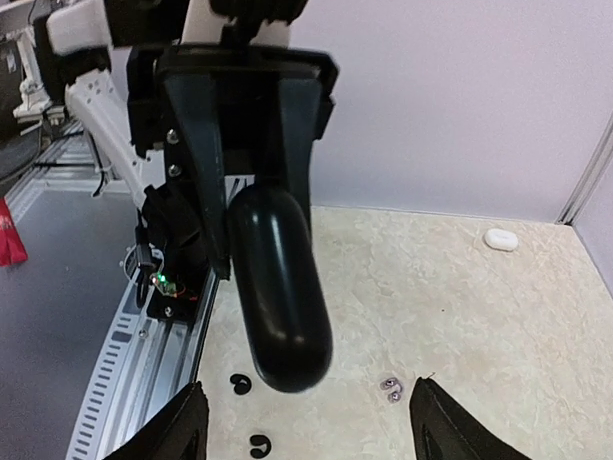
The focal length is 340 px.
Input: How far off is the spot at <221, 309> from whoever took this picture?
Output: Roughly 43.4 cm.
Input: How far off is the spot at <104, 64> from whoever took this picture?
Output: Roughly 36.7 cm.
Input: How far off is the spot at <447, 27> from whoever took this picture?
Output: Roughly 41.9 cm.
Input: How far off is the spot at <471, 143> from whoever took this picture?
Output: Roughly 55.1 cm.
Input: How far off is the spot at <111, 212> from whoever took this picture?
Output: Roughly 55.7 cm.
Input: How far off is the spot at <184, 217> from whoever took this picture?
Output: Roughly 37.5 cm.
